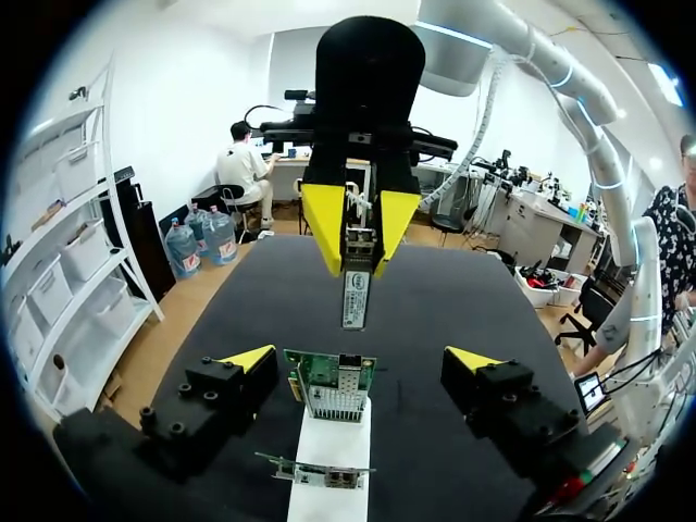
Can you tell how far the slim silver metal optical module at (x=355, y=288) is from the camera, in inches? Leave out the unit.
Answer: 4.4
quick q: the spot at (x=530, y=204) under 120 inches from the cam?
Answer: Yes
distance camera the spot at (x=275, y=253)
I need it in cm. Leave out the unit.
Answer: 52.8
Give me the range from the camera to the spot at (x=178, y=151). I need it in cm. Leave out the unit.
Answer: 150.0
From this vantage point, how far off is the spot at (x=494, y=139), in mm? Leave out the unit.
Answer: 2284
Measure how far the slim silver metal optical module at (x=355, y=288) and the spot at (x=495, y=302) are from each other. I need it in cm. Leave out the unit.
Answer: 43.6
